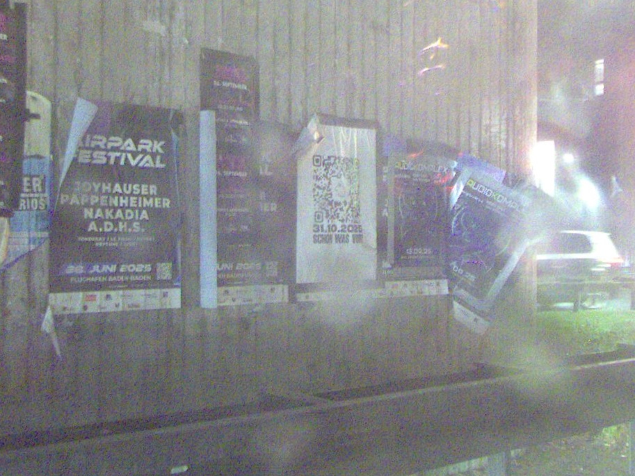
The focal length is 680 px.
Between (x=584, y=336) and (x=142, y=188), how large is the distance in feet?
26.3

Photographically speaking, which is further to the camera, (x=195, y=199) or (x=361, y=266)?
(x=361, y=266)

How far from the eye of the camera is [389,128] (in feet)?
12.6

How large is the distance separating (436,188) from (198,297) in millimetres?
1733

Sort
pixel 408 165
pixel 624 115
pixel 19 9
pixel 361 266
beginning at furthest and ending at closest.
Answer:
pixel 624 115, pixel 408 165, pixel 361 266, pixel 19 9

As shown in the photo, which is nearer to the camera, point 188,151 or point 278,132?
point 188,151

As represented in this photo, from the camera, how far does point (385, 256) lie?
151 inches

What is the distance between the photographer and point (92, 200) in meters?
2.69

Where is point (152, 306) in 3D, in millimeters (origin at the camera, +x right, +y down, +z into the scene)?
(-707, 286, 2870)

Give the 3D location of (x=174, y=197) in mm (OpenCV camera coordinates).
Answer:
(-628, -169, 2948)

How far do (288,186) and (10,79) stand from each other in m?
1.43

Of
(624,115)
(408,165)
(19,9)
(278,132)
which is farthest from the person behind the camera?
(624,115)

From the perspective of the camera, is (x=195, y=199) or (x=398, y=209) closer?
(x=195, y=199)

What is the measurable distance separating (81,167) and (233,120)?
77 centimetres

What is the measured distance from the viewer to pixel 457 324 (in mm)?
4185

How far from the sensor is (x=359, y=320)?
3710mm

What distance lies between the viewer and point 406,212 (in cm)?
395

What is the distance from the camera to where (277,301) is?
3337 millimetres

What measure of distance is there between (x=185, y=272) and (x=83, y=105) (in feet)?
2.69

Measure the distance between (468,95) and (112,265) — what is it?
99.0 inches

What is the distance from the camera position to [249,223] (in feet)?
10.5

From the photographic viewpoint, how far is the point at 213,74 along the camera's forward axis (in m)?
3.09

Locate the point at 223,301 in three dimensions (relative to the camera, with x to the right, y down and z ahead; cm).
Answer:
(-43, 28, 312)
